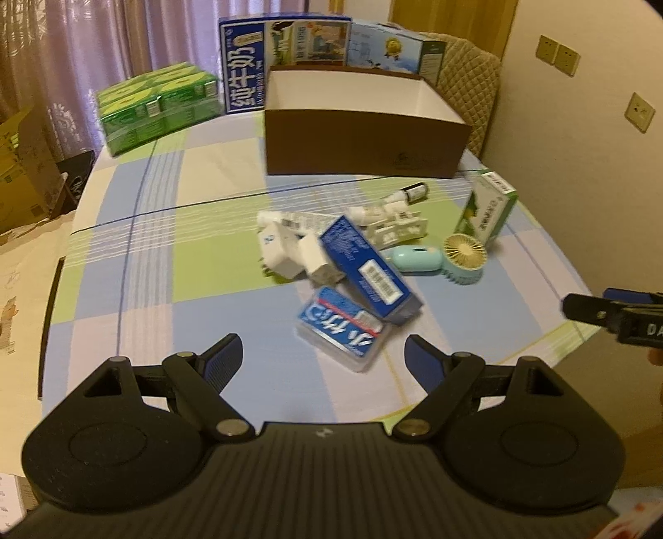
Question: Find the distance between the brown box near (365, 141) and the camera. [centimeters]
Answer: 45.7 cm

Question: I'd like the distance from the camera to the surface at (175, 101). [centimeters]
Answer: 52.4 cm

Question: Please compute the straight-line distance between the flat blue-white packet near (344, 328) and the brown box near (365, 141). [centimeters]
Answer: 30.4 cm

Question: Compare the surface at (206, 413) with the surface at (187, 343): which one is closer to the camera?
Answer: the surface at (206, 413)

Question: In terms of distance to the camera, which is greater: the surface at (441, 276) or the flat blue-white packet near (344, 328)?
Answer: the surface at (441, 276)

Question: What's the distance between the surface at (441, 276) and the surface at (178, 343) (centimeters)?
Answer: 32.9 cm

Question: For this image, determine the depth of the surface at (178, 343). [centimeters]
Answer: 30.3 cm

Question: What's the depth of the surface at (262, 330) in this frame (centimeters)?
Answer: 32.4 cm

